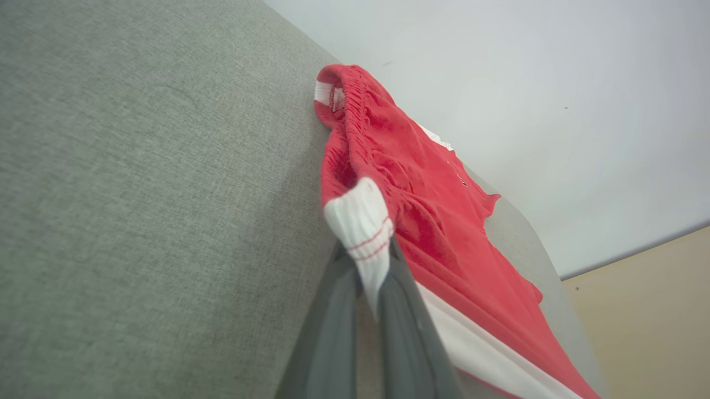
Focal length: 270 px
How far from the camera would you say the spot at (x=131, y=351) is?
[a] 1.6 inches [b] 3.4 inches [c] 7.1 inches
b
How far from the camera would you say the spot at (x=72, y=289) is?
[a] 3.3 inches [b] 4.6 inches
a
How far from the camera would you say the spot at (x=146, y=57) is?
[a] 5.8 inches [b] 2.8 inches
a
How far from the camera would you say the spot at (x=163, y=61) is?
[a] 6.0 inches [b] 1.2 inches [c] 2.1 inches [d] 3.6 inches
a
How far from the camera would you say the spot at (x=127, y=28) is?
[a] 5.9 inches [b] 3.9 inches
a
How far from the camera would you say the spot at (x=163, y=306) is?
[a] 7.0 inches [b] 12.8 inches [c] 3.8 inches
c
